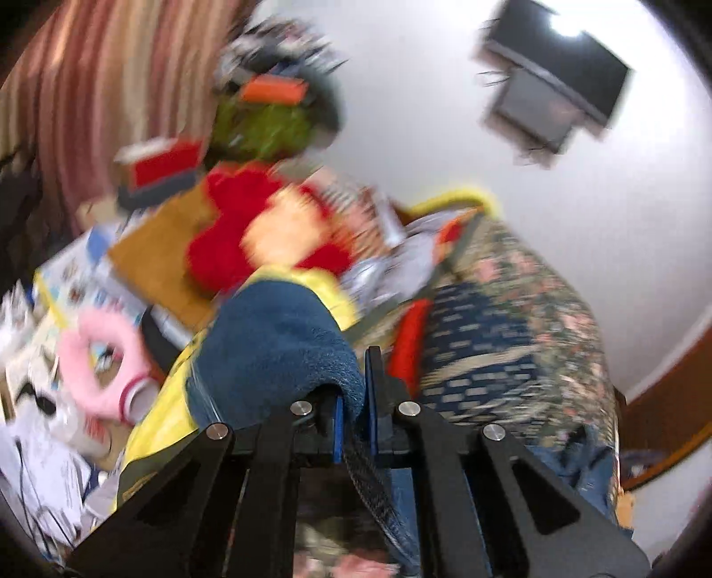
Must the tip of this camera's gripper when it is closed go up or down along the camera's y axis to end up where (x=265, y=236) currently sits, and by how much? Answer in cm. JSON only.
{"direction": "up", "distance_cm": 10.7}

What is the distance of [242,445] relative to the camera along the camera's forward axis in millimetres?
63

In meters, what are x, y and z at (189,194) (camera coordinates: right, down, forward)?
(-0.363, -0.201, 0.488)

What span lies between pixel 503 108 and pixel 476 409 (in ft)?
4.240

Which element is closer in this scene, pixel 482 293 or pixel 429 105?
pixel 482 293

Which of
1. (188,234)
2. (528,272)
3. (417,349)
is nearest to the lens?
(417,349)

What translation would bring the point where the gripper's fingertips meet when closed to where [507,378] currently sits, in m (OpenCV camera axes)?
(0.166, 0.065, 0.124)

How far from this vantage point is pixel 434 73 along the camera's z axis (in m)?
1.010

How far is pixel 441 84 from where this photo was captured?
103.1 centimetres

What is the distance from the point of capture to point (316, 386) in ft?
0.307

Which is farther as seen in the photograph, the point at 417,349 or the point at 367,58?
the point at 367,58

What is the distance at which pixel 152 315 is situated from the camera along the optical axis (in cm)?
33.1

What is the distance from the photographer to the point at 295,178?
0.833m

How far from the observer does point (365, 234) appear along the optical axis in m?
0.815

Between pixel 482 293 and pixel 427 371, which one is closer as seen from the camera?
pixel 427 371

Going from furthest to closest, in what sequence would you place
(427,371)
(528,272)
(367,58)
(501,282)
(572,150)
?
(367,58)
(572,150)
(528,272)
(501,282)
(427,371)

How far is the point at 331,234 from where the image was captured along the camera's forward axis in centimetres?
47.4

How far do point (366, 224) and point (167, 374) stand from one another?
70.7cm

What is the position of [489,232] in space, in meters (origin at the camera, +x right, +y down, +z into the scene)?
(0.307, -0.127, 0.572)

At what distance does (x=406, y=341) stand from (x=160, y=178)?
2.586ft

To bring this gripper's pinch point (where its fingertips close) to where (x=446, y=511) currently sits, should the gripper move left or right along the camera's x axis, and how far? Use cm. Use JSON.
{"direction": "right", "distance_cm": 1.9}

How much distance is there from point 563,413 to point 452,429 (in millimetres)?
464

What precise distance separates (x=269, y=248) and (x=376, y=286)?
0.740 ft

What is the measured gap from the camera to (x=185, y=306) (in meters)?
0.350

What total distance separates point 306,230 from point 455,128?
115.6 cm

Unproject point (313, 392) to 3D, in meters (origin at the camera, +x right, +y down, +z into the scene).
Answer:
(-0.015, 0.038, 0.092)

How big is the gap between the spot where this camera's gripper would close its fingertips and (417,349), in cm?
22.7
